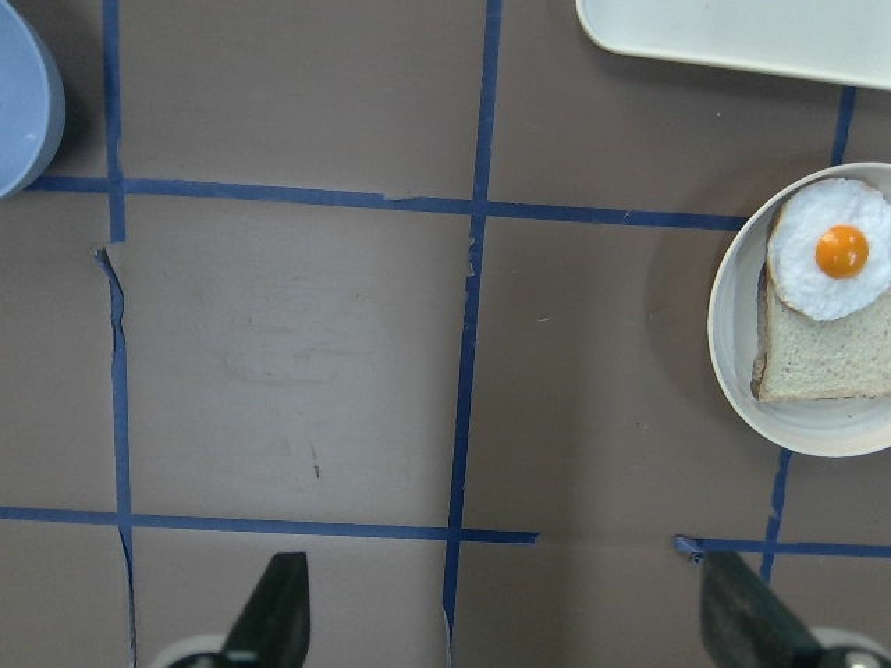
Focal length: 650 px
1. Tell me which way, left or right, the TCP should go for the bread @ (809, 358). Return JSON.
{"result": "right"}
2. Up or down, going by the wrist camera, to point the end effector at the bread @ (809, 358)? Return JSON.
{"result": "up"}
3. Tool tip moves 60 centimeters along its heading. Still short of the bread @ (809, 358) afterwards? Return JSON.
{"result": false}
